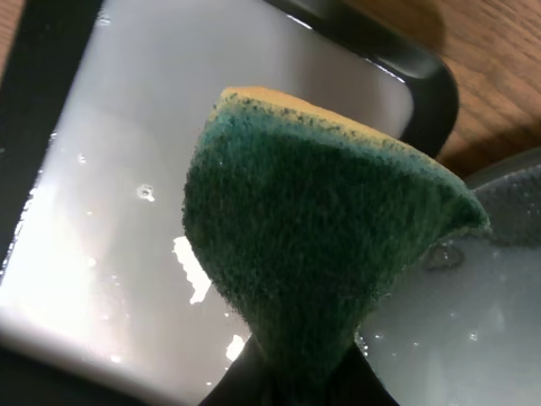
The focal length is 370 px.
**Of the spot at 256,226 and the spot at 407,299, which is a longer way from the camera?**
spot at 407,299

**Which is the more faraway one, the spot at 283,240 or the spot at 107,151?**
spot at 107,151

**what depth is the spot at 387,169 at
I need it in cm.**
6.8

**Is the spot at 508,140 more distant from the camera than 12 cm?**
Yes

**How far do you reckon the spot at 283,240 is from the spot at 407,299 (cm)?**
18.9

**what depth is the spot at 145,386 at
I need it in cm.**
25.1

